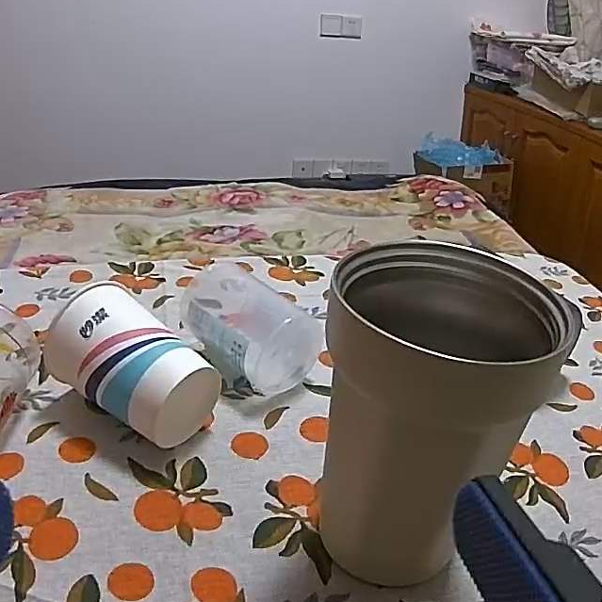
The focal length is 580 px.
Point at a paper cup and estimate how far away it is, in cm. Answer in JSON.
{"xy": [106, 347], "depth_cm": 30.2}
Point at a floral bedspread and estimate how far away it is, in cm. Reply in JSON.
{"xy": [39, 228], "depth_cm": 122.6}
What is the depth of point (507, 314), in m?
0.220
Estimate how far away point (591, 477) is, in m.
0.291
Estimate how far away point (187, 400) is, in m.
0.299
